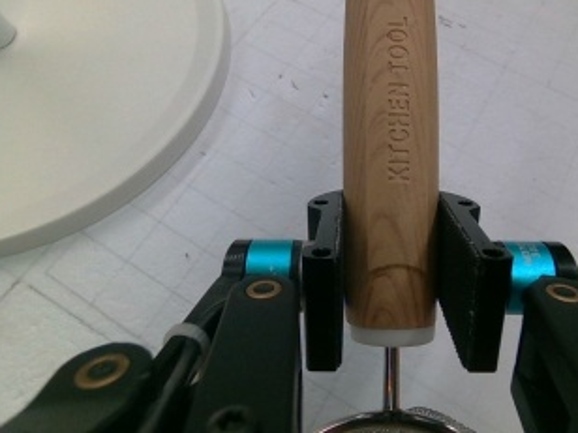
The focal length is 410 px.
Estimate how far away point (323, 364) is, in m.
0.08
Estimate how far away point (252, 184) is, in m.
0.18
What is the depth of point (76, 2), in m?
0.20
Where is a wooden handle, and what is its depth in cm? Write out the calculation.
Pixel: (391, 117)
Opposite edges: (344, 164), (438, 164)
Size in the image = 438 - 344 = 94 px
Actual size ≈ 2.3 cm
Depth = focal length · actual size / size in the image = 410 · 2.3 / 94 = 10.0 cm
